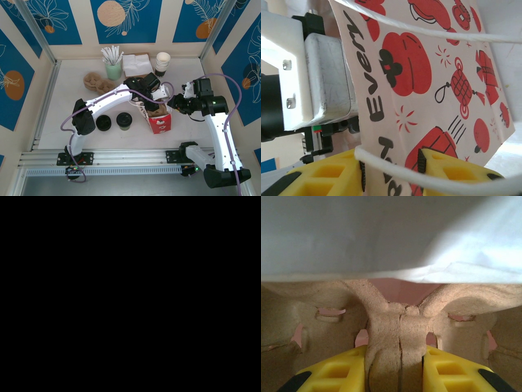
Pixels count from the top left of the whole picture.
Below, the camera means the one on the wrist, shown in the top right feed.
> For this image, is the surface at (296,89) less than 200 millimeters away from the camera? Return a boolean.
true
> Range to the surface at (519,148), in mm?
Depth: 254 millimeters.
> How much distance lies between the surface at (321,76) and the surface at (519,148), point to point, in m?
Around 0.313 meters, point to point.
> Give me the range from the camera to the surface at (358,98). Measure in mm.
77 millimeters.
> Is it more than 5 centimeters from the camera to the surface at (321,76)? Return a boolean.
true
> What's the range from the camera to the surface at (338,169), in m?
It's about 0.071 meters away.
